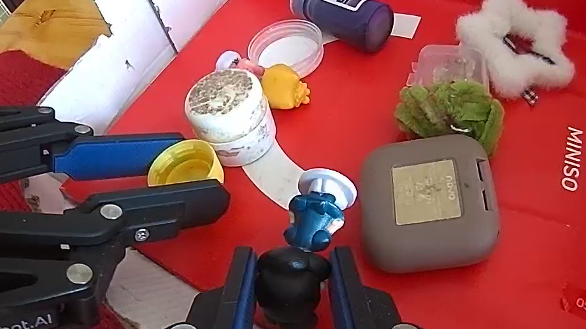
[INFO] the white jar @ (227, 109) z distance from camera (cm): 15.6
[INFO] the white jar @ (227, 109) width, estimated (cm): 3.3
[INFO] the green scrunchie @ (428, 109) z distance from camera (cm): 14.2
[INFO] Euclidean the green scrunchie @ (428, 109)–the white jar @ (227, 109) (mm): 79
